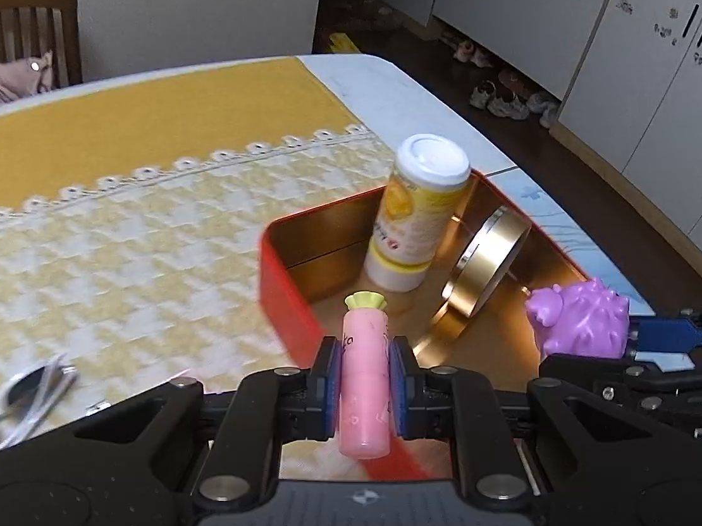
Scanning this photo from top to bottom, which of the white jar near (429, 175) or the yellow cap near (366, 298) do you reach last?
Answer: the yellow cap
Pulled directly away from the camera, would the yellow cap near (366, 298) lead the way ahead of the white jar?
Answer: no
